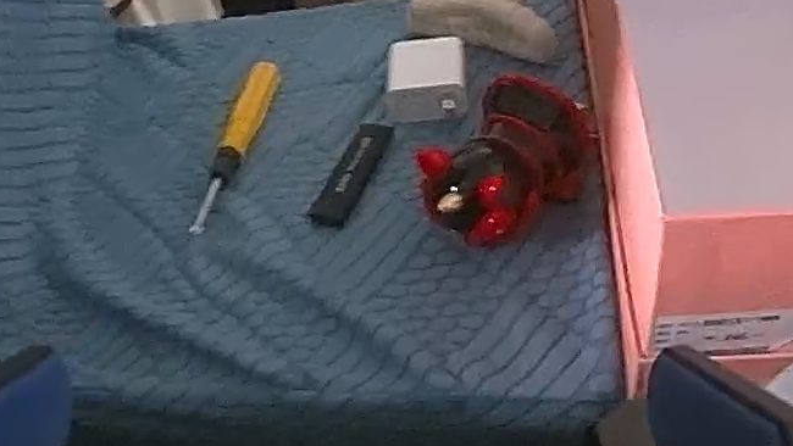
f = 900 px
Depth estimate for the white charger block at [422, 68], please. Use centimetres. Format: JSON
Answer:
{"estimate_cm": 58.4}
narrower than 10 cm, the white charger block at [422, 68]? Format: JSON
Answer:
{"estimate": true}
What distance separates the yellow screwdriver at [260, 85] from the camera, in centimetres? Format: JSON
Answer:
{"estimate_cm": 62.8}
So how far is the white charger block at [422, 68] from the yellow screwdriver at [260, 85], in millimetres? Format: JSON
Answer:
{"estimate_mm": 119}
